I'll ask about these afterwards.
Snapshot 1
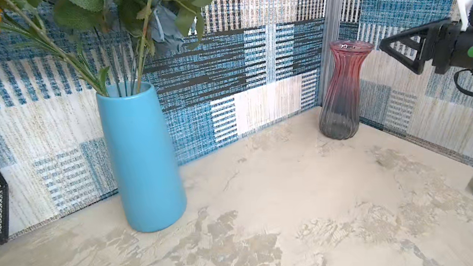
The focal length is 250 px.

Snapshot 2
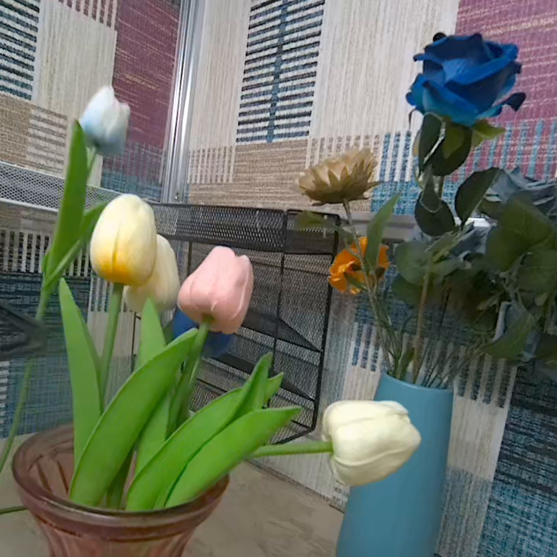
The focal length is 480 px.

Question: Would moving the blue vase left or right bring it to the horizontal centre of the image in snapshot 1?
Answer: Right.

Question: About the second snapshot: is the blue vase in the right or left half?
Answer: Right.

